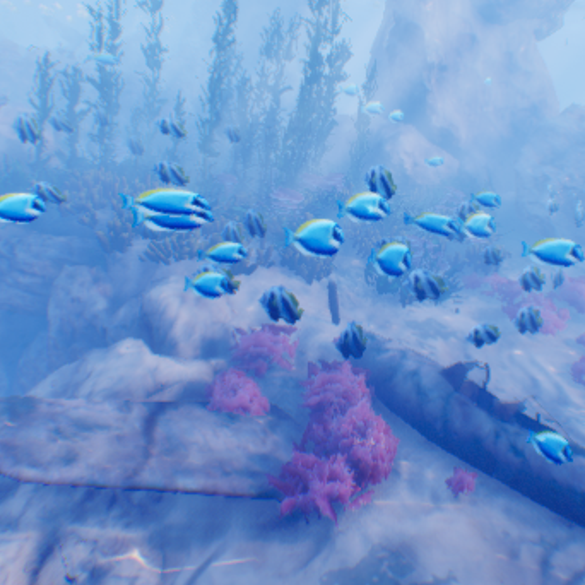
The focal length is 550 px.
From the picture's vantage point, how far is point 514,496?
7.49 metres

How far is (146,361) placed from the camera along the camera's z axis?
9907 millimetres

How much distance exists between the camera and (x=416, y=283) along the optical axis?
8.49 metres

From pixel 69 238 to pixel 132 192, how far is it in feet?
8.42

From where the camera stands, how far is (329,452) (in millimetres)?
7861

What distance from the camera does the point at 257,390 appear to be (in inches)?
369

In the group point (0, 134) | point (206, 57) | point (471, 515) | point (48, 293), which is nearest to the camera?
point (471, 515)

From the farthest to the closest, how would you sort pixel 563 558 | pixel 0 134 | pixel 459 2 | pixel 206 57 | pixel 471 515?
pixel 206 57 > pixel 459 2 > pixel 0 134 > pixel 471 515 > pixel 563 558

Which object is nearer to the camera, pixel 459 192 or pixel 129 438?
pixel 129 438

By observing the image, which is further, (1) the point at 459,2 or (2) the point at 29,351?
(1) the point at 459,2

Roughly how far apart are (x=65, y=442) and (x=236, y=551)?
7.89 ft

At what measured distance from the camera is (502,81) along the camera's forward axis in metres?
22.7

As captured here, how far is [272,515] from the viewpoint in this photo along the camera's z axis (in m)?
7.58

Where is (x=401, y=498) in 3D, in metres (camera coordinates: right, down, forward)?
(1.48, 2.65, 7.54)

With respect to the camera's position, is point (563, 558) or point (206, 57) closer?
point (563, 558)

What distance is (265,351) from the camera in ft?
34.8

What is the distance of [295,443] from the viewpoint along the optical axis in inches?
309

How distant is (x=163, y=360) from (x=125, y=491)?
2.23 meters

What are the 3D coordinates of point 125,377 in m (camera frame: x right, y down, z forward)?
(-2.65, 1.30, 9.71)

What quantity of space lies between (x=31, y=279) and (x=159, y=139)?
573 inches

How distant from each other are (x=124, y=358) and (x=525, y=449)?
6.66 meters

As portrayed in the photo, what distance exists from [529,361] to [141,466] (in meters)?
8.58

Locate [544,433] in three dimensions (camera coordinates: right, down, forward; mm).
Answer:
(2601, 1419, 5575)
